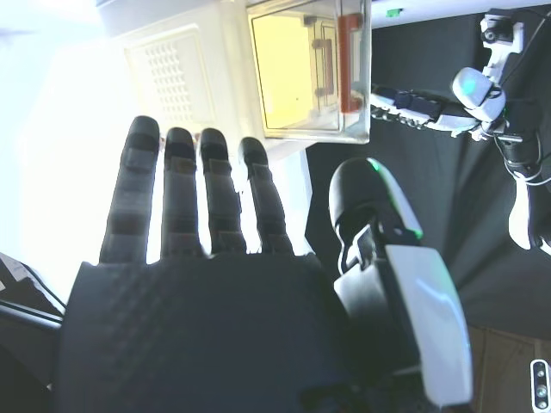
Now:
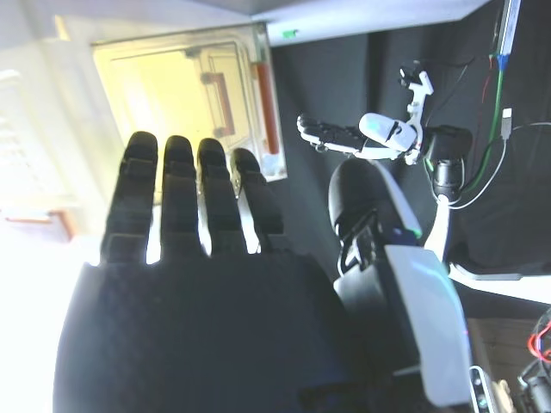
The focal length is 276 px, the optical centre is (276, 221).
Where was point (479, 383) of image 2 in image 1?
[543, 374]
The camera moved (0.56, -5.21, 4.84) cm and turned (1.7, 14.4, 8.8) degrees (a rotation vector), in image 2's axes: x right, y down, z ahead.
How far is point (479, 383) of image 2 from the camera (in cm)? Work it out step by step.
Same point in image 1: (543, 374)
Lens distortion: too large to triangulate
Depth ≈ 32.8 cm
